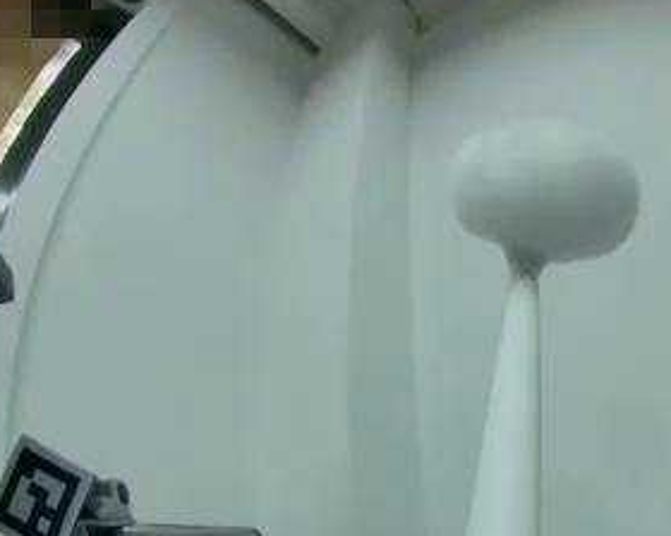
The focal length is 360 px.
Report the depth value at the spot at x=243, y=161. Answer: ~124.5cm
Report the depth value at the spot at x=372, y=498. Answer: ~62.1cm
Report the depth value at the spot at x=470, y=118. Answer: ~108.9cm
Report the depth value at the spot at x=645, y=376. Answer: ~46.8cm
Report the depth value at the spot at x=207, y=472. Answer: ~82.2cm
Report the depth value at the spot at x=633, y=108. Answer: ~71.4cm
